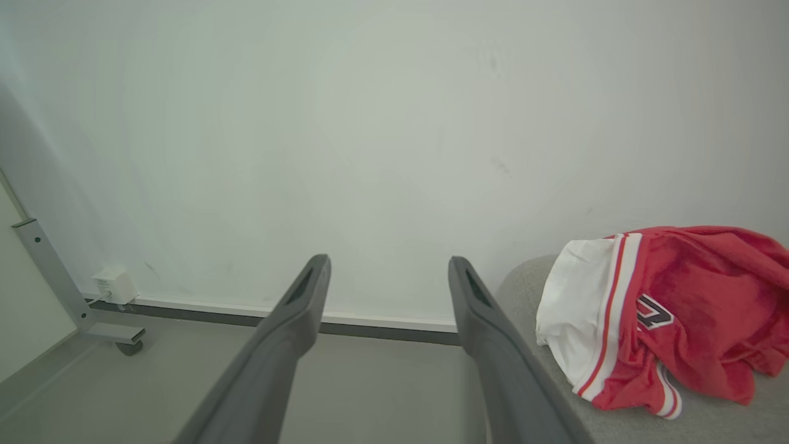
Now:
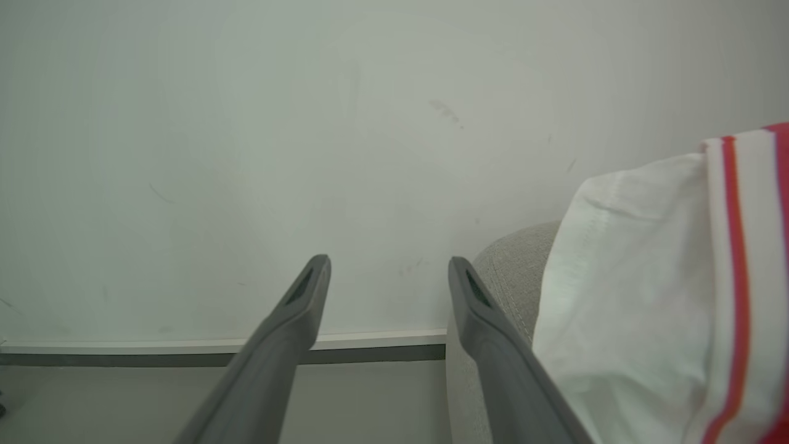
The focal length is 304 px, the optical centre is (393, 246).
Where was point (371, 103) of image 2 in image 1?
[446, 158]
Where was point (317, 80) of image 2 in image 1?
[411, 140]
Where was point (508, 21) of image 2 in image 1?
[549, 110]
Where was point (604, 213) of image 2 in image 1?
[575, 258]
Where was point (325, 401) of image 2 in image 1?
[386, 366]
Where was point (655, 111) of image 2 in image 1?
[657, 175]
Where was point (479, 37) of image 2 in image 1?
[527, 119]
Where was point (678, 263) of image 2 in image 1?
[598, 284]
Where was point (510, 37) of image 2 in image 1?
[549, 120]
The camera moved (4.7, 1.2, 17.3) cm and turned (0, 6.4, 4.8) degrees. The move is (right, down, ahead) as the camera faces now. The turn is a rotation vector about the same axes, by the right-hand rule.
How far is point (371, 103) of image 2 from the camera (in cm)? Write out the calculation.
Same point in image 1: (446, 158)
Lens distortion: small
With the camera's turn undone = (446, 158) rotated by (0, -6.4, -4.8) degrees = (404, 156)
Shift in y = 156 - 103 = 53 px
Pixels from centre = 156 - 246 = -90 px
Depth = (focal length · move down - pixels from centre · move ahead) / shift = (304 · 1.2 - (-90) · 17.3) / 53 = (364.8 - (-1557)) / 53 = 1921.8 / 53 = 36.3 cm
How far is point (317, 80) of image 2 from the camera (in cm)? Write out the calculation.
Same point in image 1: (411, 140)
Lens distortion: small
With the camera's turn undone = (411, 140) rotated by (0, -6.4, -4.8) degrees = (368, 140)
Shift in y = 140 - 80 = 60 px
Pixels from centre = 140 - 246 = -106 px
Depth = (focal length · move down - pixels from centre · move ahead) / shift = (304 · 1.2 - (-106) · 17.3) / 60 = (364.8 - (-1833.8)) / 60 = 2198.6 / 60 = 36.6 cm
